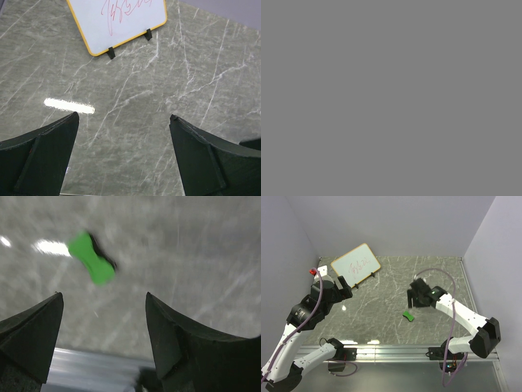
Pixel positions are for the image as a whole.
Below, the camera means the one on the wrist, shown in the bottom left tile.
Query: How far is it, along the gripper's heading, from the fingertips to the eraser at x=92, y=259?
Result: 9.9 cm
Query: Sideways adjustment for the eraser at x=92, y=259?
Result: left: 2.0 cm
